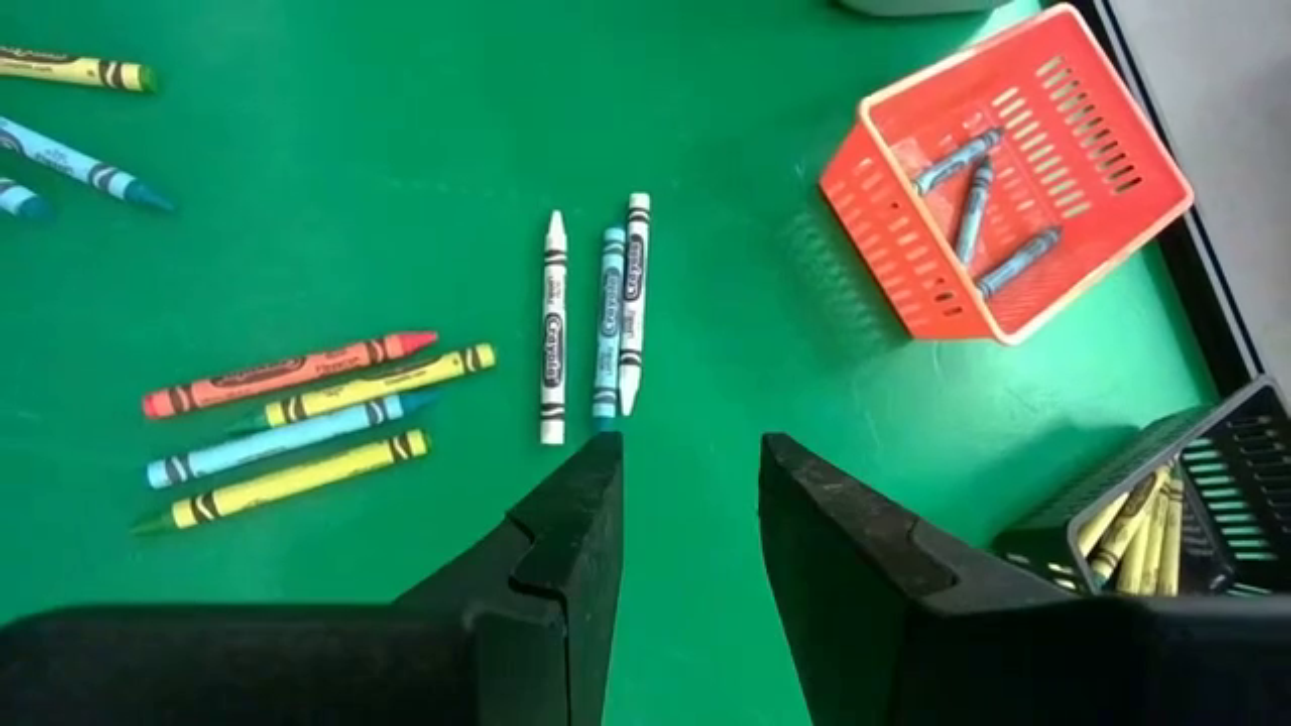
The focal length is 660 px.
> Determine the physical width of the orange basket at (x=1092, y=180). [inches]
Maybe 6 inches.
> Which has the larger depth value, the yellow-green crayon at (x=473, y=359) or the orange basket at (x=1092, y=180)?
My answer is the orange basket.
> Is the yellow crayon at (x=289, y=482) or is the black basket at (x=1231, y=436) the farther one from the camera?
The black basket.
